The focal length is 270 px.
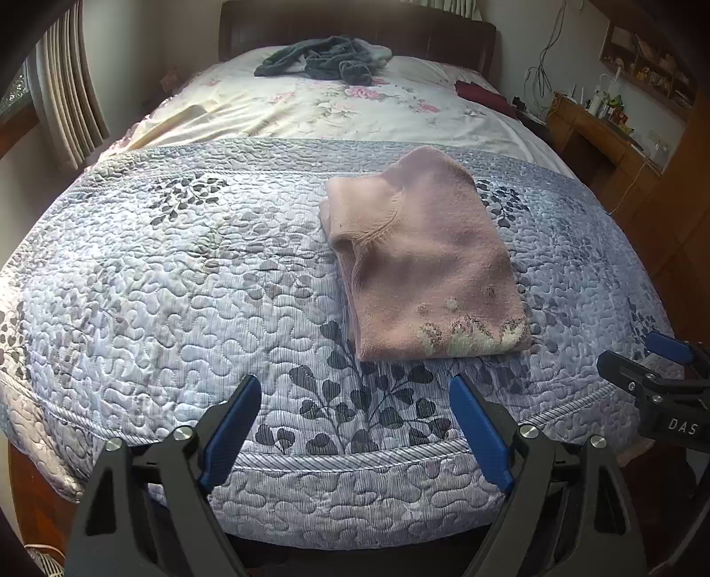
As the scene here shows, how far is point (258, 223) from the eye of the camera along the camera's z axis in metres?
0.383

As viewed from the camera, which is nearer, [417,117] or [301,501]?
[301,501]

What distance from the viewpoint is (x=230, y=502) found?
191 millimetres

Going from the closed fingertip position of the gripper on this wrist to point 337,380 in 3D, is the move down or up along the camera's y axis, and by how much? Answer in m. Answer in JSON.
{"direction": "down", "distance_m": 0.044}

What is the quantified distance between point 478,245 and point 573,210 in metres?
0.478

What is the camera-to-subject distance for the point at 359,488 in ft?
0.699

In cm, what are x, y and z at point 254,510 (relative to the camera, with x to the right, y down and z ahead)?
(-9.6, 19.9, 19.1)

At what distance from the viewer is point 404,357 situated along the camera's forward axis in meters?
0.259

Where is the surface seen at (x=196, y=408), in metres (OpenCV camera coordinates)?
(-0.161, 0.108, 0.228)

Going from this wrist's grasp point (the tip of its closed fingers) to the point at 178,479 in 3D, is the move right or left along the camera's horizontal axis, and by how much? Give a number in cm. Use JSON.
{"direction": "left", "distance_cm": 4.9}

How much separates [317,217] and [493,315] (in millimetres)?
289

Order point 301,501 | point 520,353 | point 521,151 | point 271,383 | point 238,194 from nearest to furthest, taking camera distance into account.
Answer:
point 301,501 < point 271,383 < point 520,353 < point 238,194 < point 521,151

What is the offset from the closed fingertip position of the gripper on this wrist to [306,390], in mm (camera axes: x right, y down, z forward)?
(-47, 52, 124)

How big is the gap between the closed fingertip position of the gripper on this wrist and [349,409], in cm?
13.9

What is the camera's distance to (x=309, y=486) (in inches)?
8.21

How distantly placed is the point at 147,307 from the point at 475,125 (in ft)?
3.385

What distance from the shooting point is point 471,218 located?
312 millimetres

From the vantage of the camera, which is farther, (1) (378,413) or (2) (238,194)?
(2) (238,194)

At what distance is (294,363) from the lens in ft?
0.885

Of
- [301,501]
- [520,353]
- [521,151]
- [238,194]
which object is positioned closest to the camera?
[301,501]

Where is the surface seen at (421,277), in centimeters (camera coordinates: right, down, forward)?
(7.4, -2.7, 29.4)

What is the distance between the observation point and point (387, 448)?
0.235m

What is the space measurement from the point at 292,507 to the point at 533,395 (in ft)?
0.983

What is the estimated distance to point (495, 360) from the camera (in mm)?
293

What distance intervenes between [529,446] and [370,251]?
23.9 centimetres

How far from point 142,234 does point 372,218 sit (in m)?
0.366

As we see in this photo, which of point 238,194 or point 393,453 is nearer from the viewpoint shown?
point 393,453
